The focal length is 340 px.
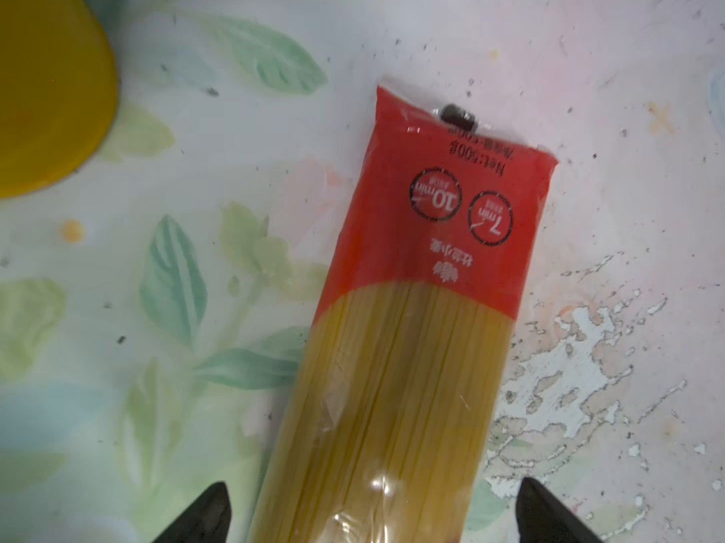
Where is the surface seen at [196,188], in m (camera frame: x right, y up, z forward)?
(-0.070, 0.032, 0.148)

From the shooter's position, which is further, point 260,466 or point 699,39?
point 699,39

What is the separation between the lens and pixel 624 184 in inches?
7.65

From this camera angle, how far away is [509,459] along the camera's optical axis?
160mm

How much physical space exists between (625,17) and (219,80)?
23.4 centimetres

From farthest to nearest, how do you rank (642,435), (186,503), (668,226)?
(668,226)
(642,435)
(186,503)

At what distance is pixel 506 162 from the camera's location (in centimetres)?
14.3

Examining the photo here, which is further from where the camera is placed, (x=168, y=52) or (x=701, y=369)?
(x=701, y=369)

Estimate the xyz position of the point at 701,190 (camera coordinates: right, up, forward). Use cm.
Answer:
(20.9, 4.6, 20.6)

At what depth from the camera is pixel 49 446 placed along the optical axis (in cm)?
12.6

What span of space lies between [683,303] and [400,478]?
20.0 centimetres

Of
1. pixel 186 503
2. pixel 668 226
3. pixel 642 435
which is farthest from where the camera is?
pixel 668 226

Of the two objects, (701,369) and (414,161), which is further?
(701,369)

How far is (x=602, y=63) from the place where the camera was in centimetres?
20.2

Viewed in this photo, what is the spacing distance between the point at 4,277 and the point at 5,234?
0.016 m

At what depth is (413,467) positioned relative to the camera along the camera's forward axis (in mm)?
121

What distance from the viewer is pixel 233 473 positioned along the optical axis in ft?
0.446

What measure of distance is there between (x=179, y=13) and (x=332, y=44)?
0.065m

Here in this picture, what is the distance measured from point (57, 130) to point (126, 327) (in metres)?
0.068

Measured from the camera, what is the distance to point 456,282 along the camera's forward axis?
13.1cm

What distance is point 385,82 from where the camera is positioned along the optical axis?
0.171 metres

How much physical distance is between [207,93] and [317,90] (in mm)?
47

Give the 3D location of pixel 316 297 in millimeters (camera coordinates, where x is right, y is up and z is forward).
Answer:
(-20, -12, 151)
